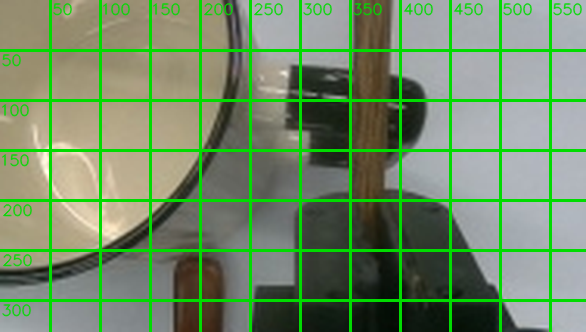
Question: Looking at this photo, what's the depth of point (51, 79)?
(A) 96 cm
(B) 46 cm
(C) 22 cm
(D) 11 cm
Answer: C

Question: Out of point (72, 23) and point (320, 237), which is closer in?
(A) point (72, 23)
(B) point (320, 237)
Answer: B

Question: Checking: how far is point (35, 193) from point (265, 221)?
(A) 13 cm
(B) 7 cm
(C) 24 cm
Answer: B

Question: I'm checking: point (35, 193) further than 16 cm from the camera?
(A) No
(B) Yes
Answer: B

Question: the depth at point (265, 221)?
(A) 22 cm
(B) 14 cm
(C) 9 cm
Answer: A

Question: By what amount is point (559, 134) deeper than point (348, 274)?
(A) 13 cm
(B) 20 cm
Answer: A

